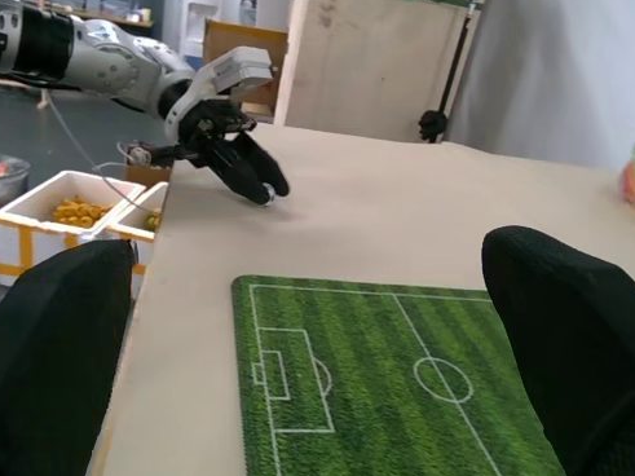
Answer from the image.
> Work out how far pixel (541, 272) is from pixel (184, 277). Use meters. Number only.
0.293
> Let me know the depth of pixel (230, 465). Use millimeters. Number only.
221
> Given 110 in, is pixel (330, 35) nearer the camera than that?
Yes.
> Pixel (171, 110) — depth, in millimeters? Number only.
461
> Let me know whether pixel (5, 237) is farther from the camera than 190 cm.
No.
